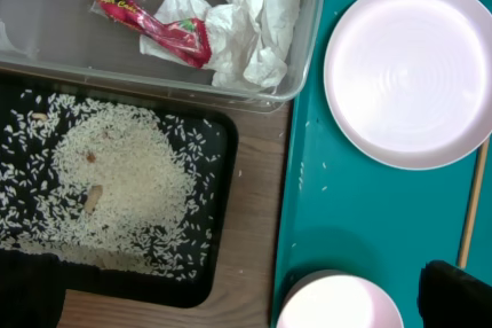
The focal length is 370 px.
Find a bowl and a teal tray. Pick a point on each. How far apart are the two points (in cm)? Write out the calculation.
Bowl: at (340, 313), depth ≈ 37.6 cm
Teal tray: at (371, 227), depth ≈ 38.5 cm
Gap in the image plane ≈ 9.2 cm
Depth gap = 38.5 − 37.6 = 0.9 cm
Straight-line distance = √(gap in the image plane² + depth gap²) = √(9.2² + 0.9²) = 9.2 cm
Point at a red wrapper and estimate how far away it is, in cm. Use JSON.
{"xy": [180, 34], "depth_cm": 34.3}
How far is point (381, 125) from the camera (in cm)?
38.2
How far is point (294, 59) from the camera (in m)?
0.322
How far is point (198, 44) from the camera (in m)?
0.347
